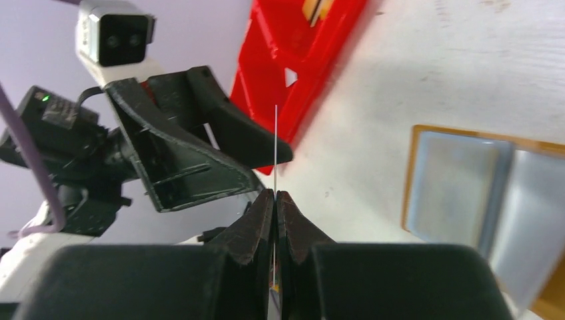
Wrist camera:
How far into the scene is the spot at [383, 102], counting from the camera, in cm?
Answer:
31.2 centimeters.
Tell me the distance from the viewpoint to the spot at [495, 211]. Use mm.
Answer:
204 millimeters.
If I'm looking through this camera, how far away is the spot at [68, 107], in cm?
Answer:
25.1 centimeters.
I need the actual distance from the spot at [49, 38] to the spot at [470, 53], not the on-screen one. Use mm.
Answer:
697 millimeters.
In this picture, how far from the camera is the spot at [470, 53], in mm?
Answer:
224 millimeters.
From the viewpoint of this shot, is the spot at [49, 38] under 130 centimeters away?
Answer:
Yes.
